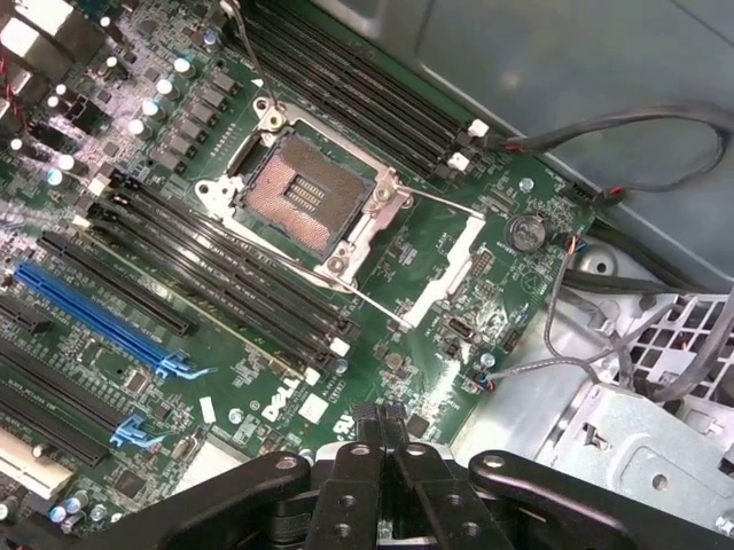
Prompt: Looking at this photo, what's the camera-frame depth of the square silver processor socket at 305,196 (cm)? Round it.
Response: 25 cm

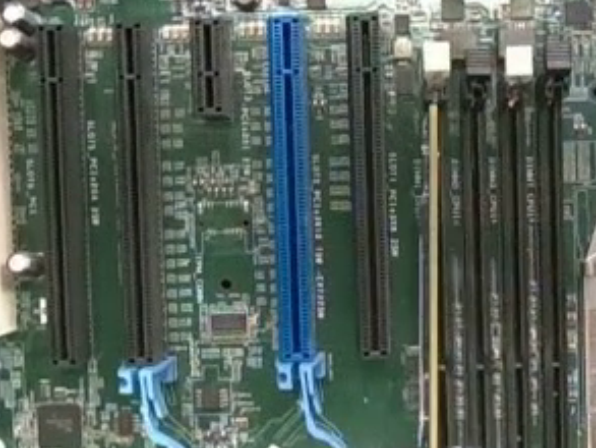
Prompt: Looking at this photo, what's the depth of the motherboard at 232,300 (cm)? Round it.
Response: 22 cm

